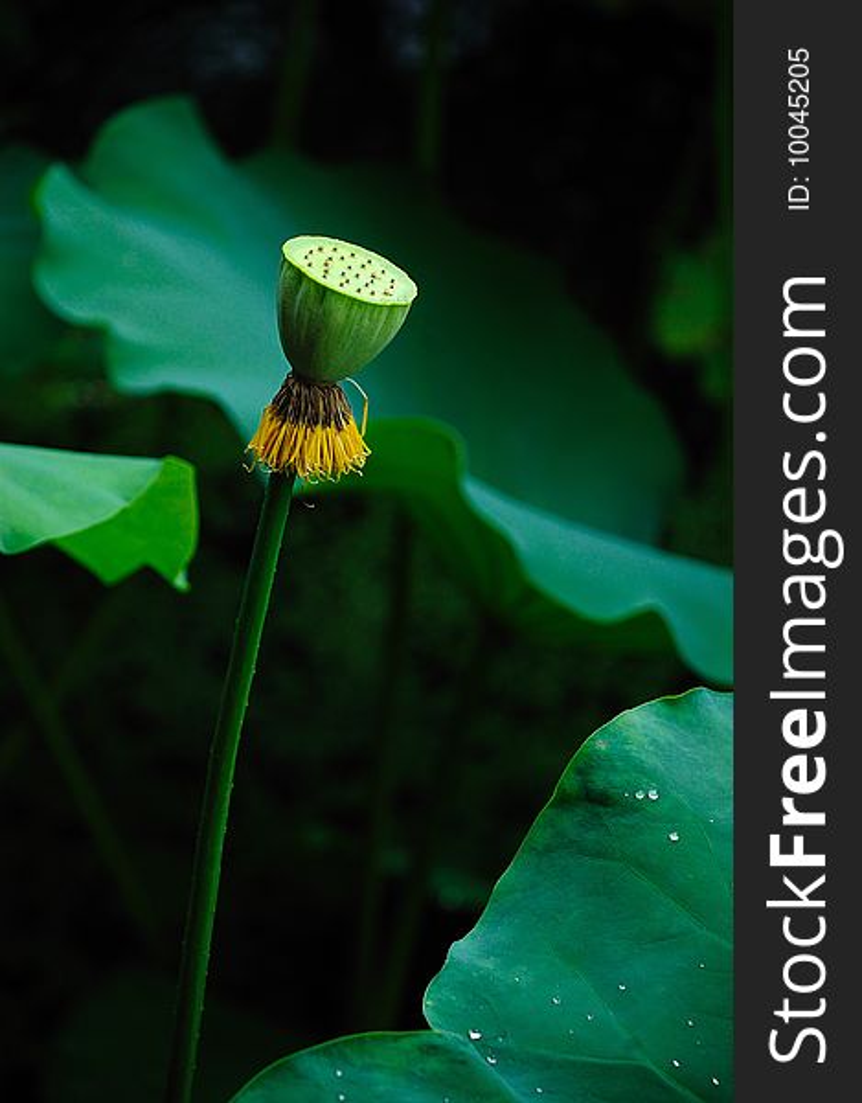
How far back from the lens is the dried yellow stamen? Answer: Approximately 74.0 cm.
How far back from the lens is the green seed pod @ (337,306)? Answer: Approximately 72.6 cm.
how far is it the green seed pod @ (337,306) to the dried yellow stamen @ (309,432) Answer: About 4.4 cm, straight-line.
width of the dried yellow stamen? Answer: It measures about 3.7 cm.
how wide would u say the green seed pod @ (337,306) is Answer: Probably around 4.6 cm.
